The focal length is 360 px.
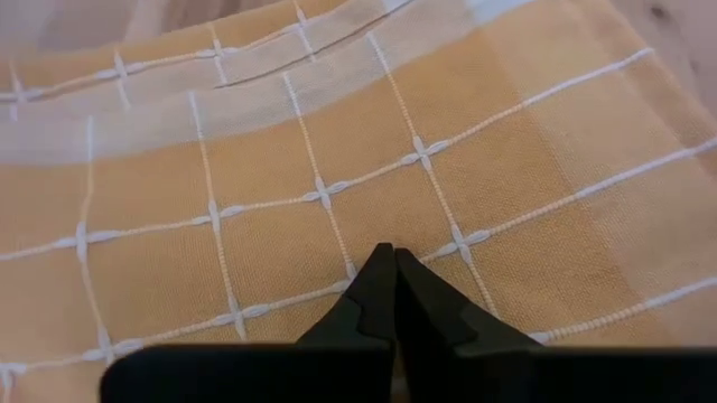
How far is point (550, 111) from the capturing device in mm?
119

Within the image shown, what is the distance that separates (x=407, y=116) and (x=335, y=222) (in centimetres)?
4.5

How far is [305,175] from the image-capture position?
12.6 cm

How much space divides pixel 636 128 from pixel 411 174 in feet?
0.238

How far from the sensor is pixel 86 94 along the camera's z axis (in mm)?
143

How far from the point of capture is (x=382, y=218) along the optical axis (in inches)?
4.65

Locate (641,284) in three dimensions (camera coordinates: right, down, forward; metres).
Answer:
(0.082, 0.024, 0.103)

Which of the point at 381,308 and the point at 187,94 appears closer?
the point at 381,308

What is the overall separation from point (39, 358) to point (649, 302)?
18.9cm

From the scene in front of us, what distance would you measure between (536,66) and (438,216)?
0.063 meters

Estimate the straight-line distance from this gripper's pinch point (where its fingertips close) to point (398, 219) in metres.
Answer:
0.016

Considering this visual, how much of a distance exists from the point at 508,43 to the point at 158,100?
0.133m

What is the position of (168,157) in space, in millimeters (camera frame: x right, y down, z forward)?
(-70, -17, 134)

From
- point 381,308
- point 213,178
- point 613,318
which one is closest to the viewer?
point 381,308

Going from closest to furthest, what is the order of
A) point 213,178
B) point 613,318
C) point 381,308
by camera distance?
1. point 381,308
2. point 613,318
3. point 213,178

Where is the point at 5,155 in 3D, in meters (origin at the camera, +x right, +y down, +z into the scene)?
(-0.134, -0.018, 0.136)

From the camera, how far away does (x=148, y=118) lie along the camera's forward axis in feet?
0.454

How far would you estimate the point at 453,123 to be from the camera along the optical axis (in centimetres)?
12.3

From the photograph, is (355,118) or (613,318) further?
(355,118)

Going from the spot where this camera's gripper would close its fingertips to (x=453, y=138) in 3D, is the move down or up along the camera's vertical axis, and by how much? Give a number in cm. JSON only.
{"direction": "up", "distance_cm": 4.0}

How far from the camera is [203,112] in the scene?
0.449 ft

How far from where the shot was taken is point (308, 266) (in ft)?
0.381

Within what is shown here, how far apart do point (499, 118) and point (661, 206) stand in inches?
2.13

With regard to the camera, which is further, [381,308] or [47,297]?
[47,297]

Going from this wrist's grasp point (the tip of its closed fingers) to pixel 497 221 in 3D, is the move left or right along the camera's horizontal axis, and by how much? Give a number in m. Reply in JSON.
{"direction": "right", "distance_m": 0.033}

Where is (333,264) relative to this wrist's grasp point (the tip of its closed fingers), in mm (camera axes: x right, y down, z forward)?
(-18, 1, 7)

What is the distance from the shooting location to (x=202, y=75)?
0.463ft
